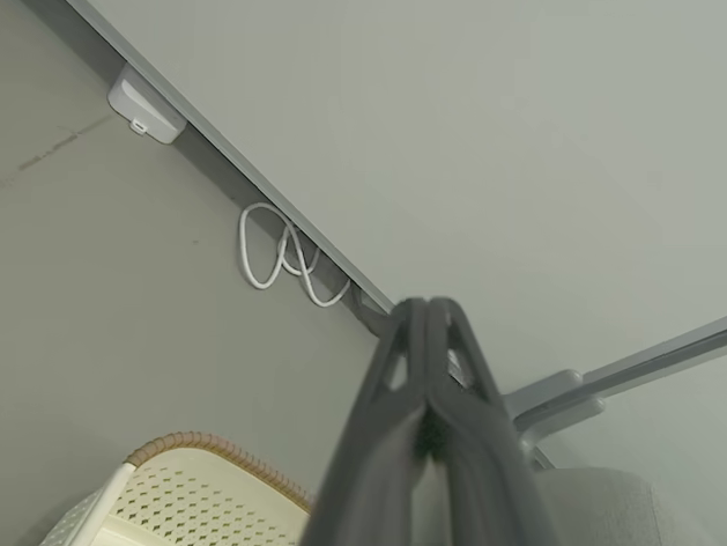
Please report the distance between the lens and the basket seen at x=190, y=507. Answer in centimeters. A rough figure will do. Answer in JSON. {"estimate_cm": 50}
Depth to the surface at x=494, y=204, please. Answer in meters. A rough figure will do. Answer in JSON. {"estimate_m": 0.74}
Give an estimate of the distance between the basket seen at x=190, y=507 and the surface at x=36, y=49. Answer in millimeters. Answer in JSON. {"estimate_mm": 564}
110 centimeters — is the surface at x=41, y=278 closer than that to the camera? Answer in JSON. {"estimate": true}
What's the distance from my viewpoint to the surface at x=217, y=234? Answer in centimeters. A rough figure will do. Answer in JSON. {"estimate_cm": 79}
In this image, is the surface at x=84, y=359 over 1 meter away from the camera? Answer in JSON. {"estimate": false}
